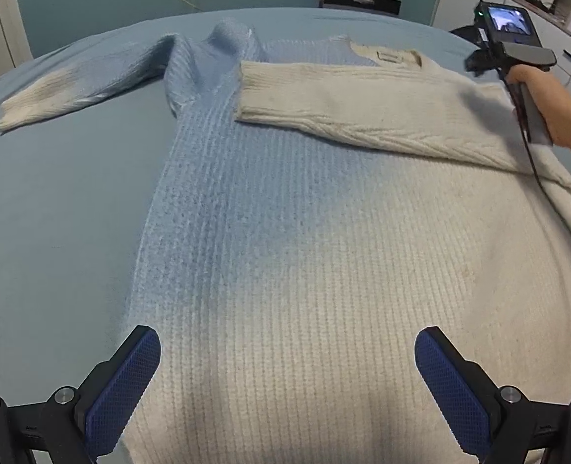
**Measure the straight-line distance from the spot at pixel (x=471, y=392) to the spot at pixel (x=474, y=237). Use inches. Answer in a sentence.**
The vector from the spot at pixel (x=471, y=392) to the spot at pixel (x=474, y=237) has a length of 9.6 inches.

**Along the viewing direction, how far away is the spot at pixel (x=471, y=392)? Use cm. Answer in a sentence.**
The range from the camera to the spot at pixel (x=471, y=392) is 6.6 centimeters.

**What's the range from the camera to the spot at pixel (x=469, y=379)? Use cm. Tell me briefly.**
The spot at pixel (x=469, y=379) sits 7.1 centimeters from the camera.

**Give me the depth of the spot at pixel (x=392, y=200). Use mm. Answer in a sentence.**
The distance from the camera to the spot at pixel (x=392, y=200) is 280 millimeters.

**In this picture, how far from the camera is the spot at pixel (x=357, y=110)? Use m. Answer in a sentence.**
Seen from the camera, the spot at pixel (x=357, y=110) lies at a depth of 0.339 meters.

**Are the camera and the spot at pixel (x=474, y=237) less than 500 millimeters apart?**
yep

